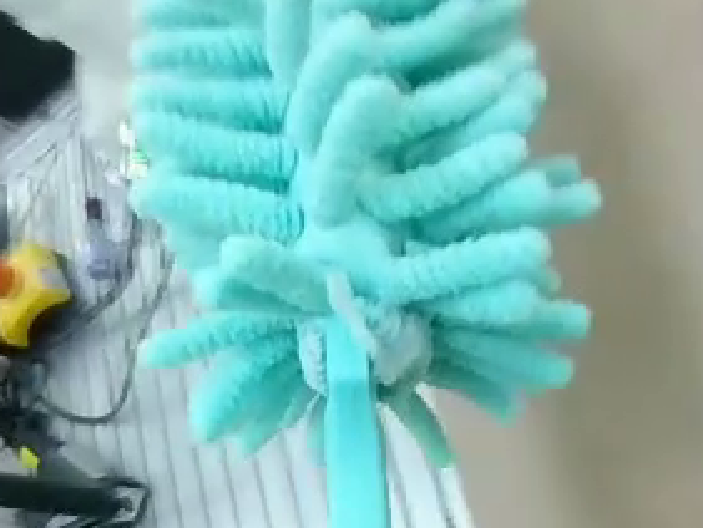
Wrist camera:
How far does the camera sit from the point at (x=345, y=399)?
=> The z-distance from the camera to the point at (x=345, y=399) is 14.1 cm.
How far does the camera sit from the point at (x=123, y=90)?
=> The z-distance from the camera to the point at (x=123, y=90) is 77.4 cm.
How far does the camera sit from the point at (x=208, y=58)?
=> The z-distance from the camera to the point at (x=208, y=58) is 16.4 cm.
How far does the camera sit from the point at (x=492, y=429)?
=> The z-distance from the camera to the point at (x=492, y=429) is 43.9 cm.
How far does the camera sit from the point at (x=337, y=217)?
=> The z-distance from the camera to the point at (x=337, y=217) is 14.5 cm.
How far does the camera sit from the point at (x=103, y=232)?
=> The z-distance from the camera to the point at (x=103, y=232) is 86.6 cm.
